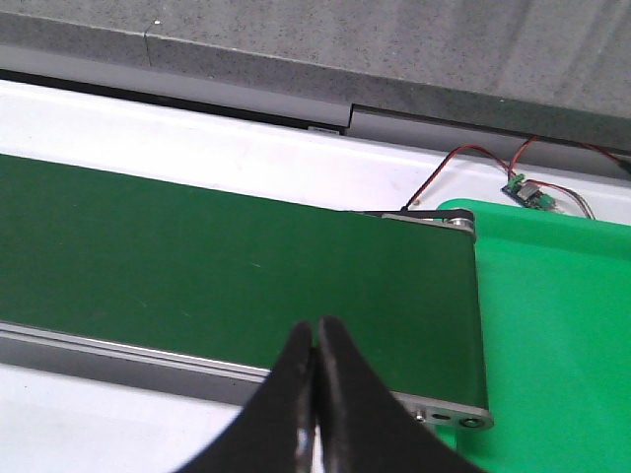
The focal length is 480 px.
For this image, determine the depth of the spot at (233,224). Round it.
39 centimeters

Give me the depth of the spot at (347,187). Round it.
52 centimeters

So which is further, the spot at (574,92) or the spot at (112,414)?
the spot at (574,92)

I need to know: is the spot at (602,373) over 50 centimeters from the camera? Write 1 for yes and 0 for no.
0

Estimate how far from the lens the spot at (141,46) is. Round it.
52 centimeters

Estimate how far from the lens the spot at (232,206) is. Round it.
40 centimeters

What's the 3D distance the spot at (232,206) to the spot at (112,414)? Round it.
18 centimeters

